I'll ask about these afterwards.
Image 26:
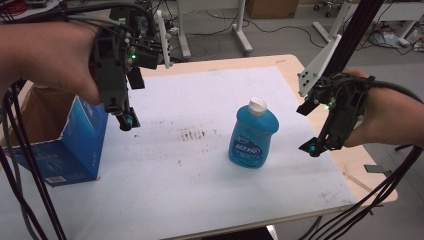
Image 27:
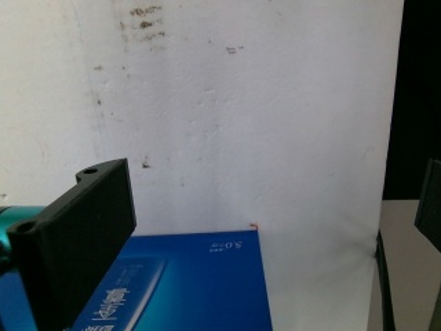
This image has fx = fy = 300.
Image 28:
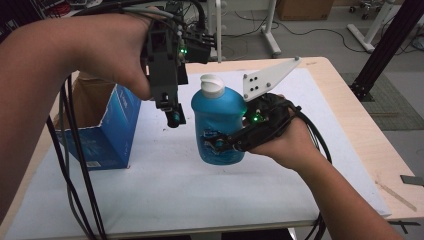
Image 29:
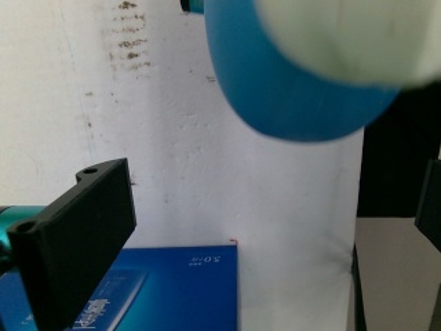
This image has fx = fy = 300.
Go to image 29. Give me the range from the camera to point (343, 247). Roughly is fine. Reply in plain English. It's about 350 millimetres away.
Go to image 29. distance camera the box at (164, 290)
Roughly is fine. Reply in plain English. Depth: 290 millimetres.
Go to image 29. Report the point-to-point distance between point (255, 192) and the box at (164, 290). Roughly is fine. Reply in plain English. Estimated: 136 millimetres.
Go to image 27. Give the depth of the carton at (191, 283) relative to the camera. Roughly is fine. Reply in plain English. About 262 millimetres.
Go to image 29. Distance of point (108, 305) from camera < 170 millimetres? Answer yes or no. no
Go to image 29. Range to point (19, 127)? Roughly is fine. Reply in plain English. I'd say 328 millimetres.
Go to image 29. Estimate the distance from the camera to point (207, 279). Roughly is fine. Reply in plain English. It's about 299 millimetres away.
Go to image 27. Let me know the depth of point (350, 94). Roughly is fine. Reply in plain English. Looks like 286 millimetres.
